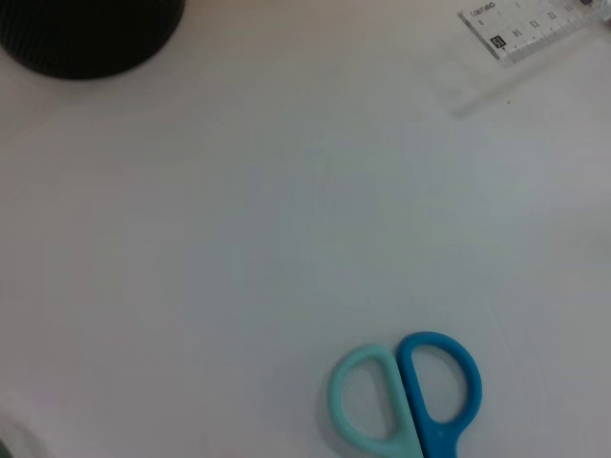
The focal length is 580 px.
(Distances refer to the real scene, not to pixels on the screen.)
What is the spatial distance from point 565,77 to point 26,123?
215 mm

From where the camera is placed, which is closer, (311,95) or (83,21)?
(83,21)

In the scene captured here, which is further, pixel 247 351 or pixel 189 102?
pixel 189 102

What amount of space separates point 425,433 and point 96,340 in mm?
114

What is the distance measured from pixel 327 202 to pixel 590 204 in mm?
101

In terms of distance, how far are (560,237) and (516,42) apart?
0.250 feet

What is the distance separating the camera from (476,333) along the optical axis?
0.21 metres

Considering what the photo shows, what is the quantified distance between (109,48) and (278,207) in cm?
8.5

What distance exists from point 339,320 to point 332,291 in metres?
0.01

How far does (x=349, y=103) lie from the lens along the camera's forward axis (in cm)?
23.2

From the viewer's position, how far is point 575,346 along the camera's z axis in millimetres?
210

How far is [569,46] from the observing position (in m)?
0.25

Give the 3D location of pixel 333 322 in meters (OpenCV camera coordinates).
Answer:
(0.012, 0.032, 0.206)

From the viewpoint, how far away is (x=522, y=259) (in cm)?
21.8

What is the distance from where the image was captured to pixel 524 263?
8.56 inches

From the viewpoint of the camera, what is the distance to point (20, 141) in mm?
218

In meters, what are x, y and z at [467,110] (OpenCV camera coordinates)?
(0.067, -0.049, 0.235)

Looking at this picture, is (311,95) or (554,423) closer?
(554,423)

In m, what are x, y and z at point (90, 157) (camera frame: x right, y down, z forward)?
(-0.078, -0.028, 0.218)

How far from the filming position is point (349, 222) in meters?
0.22

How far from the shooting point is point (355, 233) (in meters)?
0.22
